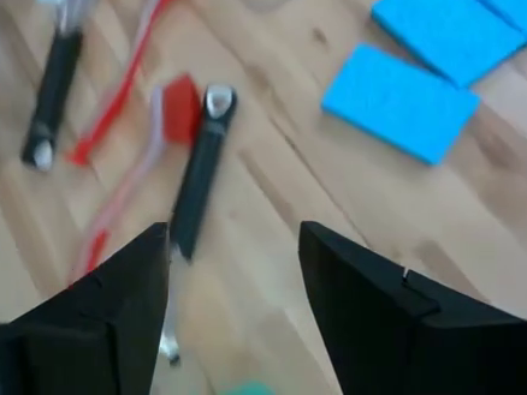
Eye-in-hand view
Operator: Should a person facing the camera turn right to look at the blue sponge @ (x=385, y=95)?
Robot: no
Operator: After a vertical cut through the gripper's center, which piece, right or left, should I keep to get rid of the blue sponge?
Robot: left
